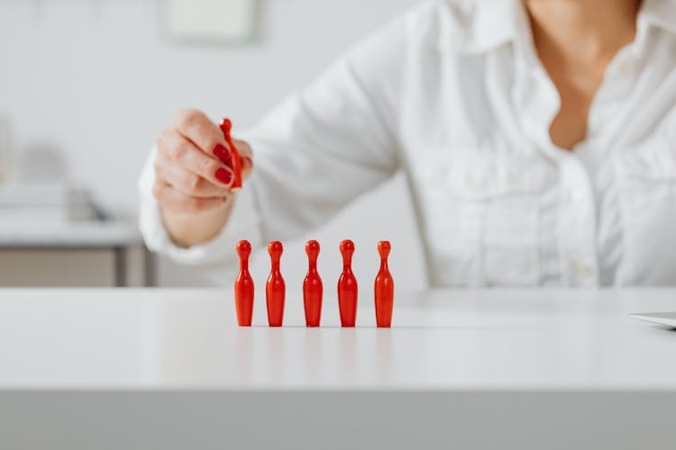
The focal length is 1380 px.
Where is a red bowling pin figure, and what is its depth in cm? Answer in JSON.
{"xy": [347, 286], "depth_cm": 88.0}
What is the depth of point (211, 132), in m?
1.052
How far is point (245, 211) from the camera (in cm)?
129.3
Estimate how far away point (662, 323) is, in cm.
86.3
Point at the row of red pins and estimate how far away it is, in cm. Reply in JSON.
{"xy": [312, 286], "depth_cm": 87.7}
